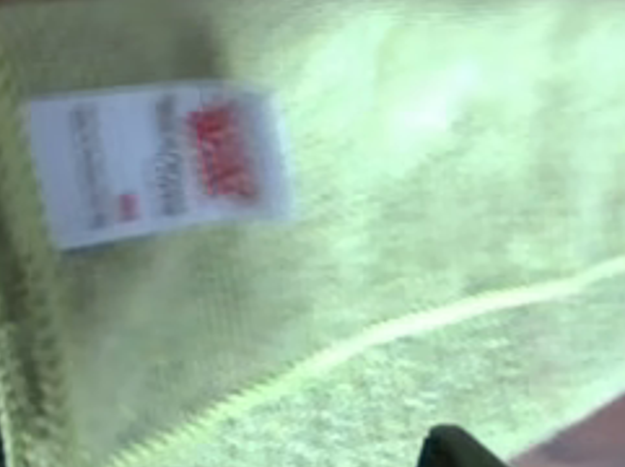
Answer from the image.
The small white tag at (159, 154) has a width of 2.2 centimetres.
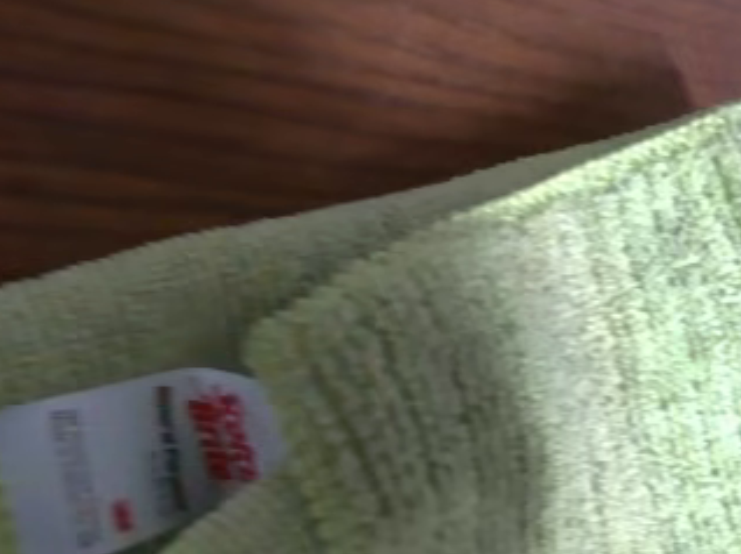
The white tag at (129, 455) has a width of 1.9 centimetres.
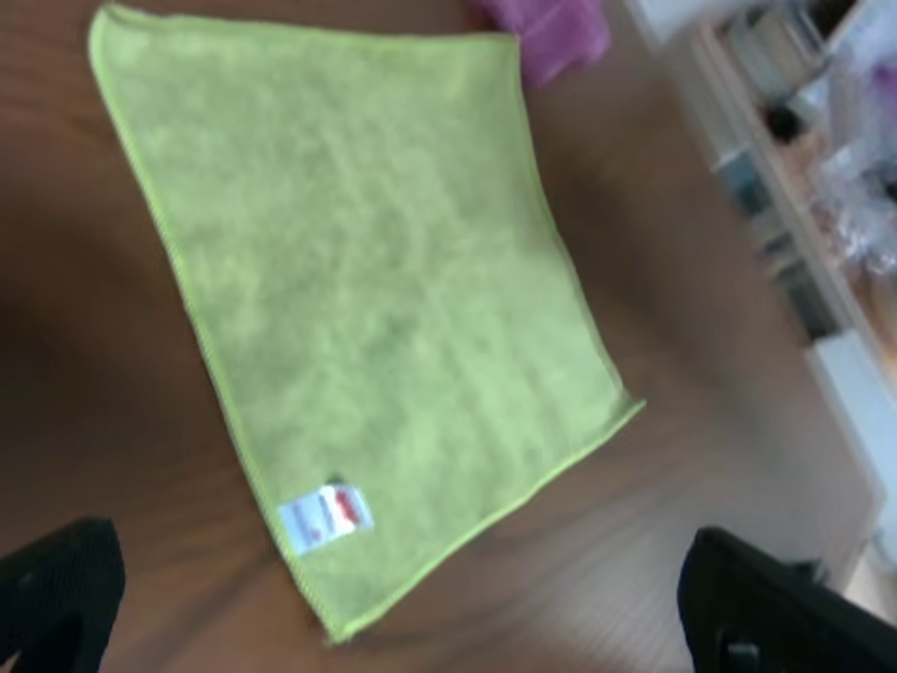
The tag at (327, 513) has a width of 2.1 centimetres.
